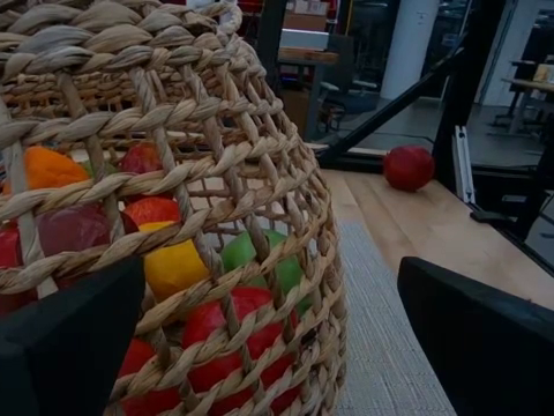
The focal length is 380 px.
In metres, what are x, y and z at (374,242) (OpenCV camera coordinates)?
(0.129, 0.045, 0.511)

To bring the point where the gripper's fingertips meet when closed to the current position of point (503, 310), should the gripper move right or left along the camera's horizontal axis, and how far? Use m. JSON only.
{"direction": "right", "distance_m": 0.045}

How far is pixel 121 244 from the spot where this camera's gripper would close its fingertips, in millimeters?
66

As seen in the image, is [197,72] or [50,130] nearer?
[50,130]

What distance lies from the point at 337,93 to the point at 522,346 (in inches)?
141.70

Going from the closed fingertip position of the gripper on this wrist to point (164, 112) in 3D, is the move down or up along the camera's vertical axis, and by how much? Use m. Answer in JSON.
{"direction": "up", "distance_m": 0.059}

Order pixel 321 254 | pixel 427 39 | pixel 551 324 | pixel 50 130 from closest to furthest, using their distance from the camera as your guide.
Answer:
pixel 551 324 < pixel 50 130 < pixel 321 254 < pixel 427 39

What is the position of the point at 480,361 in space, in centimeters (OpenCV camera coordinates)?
(4.2, 3.2, 8.0)

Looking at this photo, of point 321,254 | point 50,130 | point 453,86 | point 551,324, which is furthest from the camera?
point 453,86

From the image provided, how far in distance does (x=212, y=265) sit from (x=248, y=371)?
5.7 cm

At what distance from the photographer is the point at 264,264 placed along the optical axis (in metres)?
0.165

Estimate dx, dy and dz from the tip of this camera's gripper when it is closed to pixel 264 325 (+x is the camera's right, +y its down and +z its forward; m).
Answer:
(-0.006, 0.034, 0.062)

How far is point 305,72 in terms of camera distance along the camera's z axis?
285.1 centimetres

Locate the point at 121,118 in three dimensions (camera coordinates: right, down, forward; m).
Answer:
(-0.061, -0.035, 0.142)

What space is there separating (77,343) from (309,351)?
15.3 cm

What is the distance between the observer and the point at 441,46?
17.936 ft

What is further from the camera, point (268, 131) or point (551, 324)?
point (268, 131)

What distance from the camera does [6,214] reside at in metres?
0.129

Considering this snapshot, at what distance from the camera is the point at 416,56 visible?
17.747 feet

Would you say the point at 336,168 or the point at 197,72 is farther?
the point at 336,168

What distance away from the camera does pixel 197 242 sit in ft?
0.492

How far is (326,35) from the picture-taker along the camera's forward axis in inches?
95.92

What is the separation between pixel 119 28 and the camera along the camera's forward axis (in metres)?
0.147

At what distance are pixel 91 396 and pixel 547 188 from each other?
2.930 ft

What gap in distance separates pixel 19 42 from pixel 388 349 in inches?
13.00

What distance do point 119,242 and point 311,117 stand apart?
290.1cm

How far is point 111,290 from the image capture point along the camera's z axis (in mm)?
80
